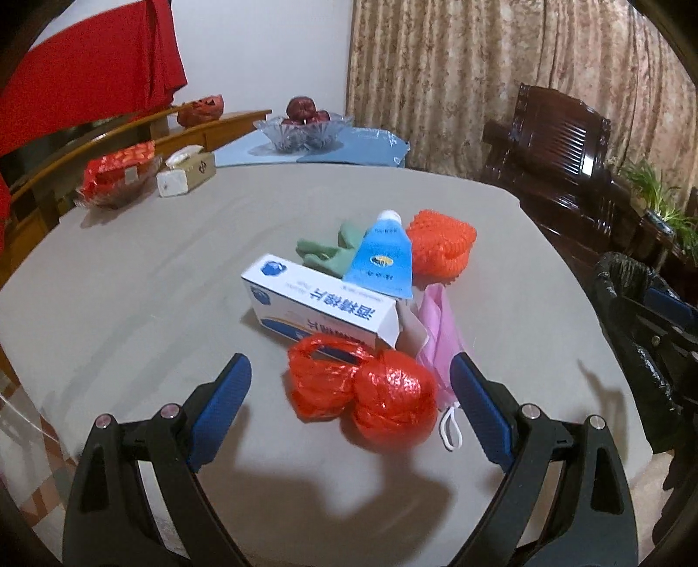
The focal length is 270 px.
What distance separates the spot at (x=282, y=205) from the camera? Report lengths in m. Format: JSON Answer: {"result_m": 0.376}
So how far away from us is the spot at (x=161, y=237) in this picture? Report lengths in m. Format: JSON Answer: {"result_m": 0.314}
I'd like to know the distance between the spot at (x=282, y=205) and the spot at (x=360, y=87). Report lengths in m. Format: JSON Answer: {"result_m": 2.377}
